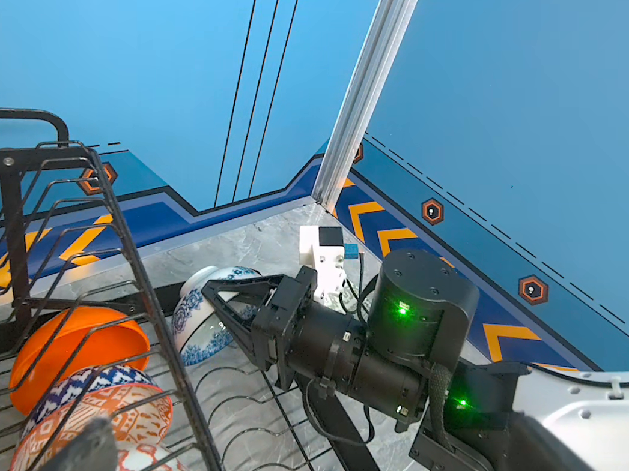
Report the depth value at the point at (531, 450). 9.1 centimeters
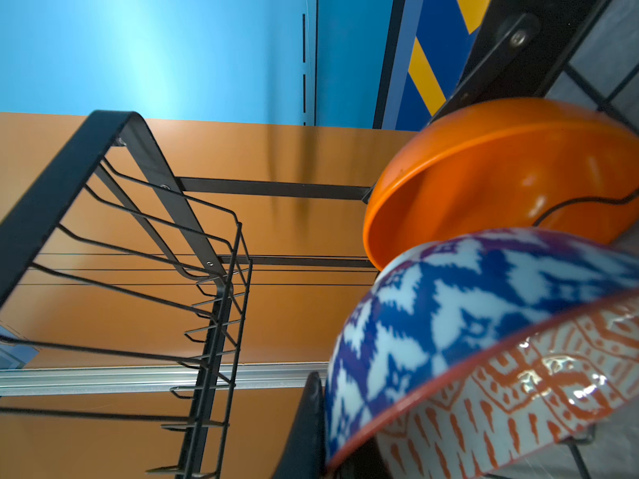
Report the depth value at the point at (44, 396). 68.9 centimeters
